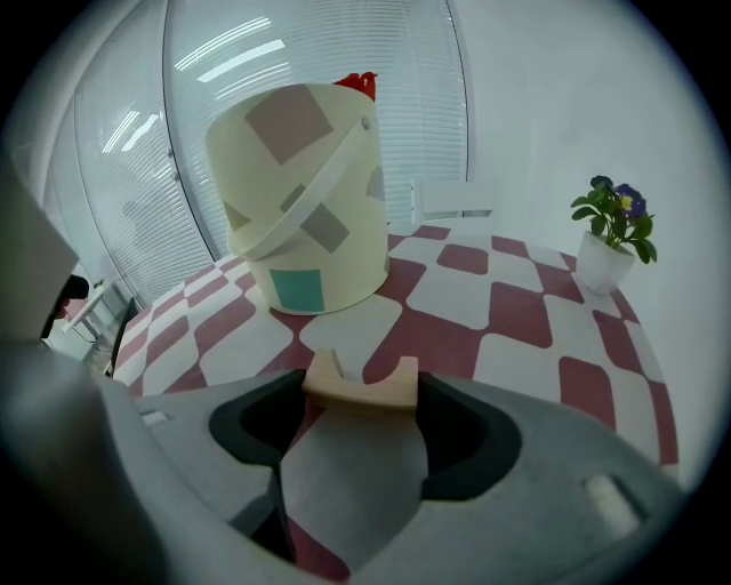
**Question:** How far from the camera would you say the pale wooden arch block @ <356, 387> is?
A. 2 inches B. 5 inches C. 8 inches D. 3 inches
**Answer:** D.

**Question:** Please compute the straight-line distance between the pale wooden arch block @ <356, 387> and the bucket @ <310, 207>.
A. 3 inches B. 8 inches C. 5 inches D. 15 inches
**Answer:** C.

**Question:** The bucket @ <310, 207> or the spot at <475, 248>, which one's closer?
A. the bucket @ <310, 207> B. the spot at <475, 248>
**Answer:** A.

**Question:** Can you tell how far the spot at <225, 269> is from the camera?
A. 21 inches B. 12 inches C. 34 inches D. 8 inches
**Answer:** B.

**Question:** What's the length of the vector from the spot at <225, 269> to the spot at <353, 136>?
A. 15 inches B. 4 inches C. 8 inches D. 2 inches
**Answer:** A.

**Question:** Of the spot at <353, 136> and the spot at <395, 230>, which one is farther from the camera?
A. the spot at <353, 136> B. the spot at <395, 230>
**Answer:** B.

